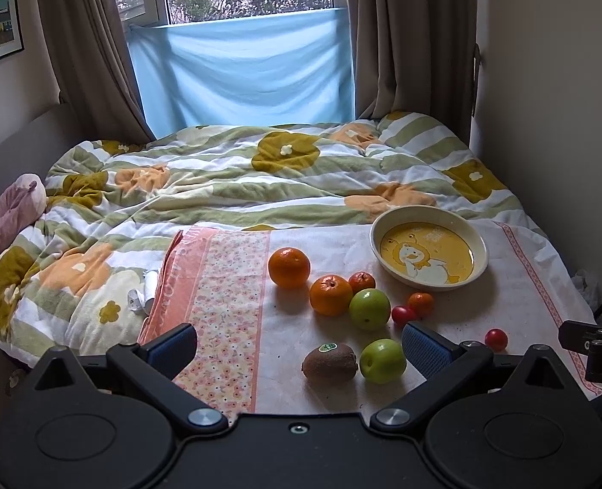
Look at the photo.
Operator: Compare the depth of the point at (268,449) and the point at (261,379); which is closer to the camera?
1. the point at (268,449)
2. the point at (261,379)
Robot: 1
Operator: The point at (349,296) further away than the point at (523,225)?
1. No
2. Yes
Robot: 1
Operator: Is it the case that the point at (48,303) is closer to the camera than the point at (380,7)?
1. Yes
2. No
Robot: 1
Operator: what depth is the point at (320,142) at
1. 52.5 centimeters
2. 112.8 centimeters
Robot: 2
